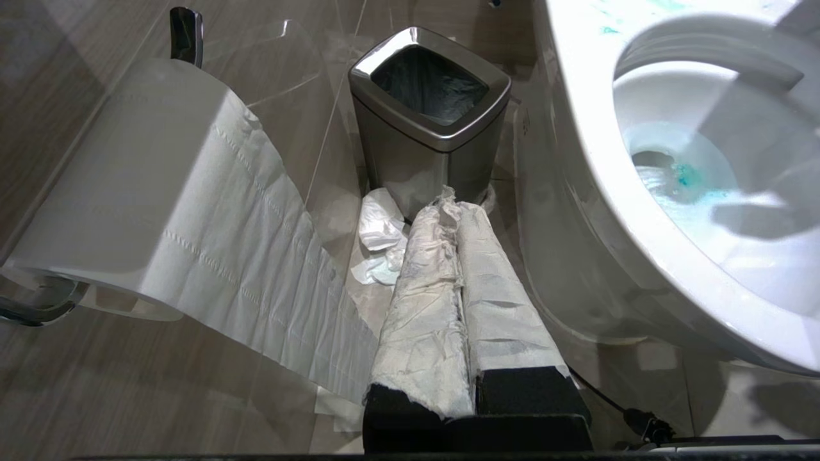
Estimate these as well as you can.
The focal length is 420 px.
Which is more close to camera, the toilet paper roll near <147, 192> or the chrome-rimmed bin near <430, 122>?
toilet paper roll
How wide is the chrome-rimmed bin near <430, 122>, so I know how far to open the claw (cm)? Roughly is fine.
24
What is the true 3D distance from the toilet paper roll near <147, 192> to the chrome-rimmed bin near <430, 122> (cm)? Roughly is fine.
48
